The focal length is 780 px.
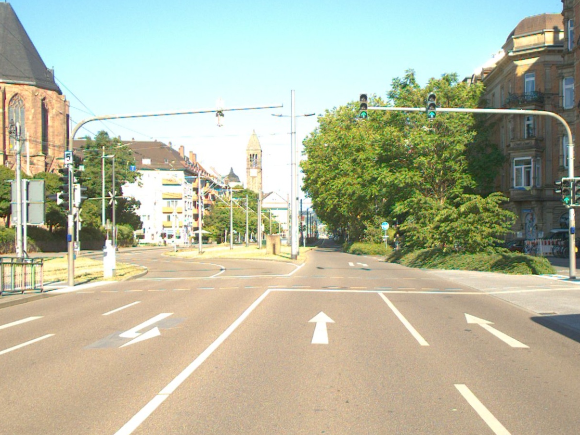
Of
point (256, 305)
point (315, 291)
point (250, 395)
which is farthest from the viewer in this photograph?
point (315, 291)

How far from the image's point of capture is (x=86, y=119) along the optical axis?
26.2 metres

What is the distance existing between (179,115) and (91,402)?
63.6 ft

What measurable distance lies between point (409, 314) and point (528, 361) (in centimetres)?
555

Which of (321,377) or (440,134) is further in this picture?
(440,134)

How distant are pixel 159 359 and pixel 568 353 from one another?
5.45 meters

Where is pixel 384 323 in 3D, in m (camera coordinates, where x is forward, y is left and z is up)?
(13.69, -1.68, -1.79)

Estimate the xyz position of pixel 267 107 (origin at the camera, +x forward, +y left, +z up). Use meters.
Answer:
(25.83, 0.72, 3.45)

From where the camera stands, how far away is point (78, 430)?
6.34 metres

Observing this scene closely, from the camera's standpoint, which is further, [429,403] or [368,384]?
[368,384]

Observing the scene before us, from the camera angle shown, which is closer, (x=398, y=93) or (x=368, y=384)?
(x=368, y=384)

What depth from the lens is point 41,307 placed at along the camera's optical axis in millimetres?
18478

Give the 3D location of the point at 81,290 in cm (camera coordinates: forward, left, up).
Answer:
(2415, 633, -213)

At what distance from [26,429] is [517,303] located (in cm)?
1347

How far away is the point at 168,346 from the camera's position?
1103 cm

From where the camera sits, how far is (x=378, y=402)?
7.26 metres

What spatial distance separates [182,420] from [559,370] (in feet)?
15.5

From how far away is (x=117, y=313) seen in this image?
639 inches

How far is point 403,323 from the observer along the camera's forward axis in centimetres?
1380

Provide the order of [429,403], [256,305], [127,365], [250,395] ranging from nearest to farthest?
1. [429,403]
2. [250,395]
3. [127,365]
4. [256,305]

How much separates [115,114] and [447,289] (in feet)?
40.0

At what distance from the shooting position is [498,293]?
2061 cm

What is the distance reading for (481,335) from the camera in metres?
12.2
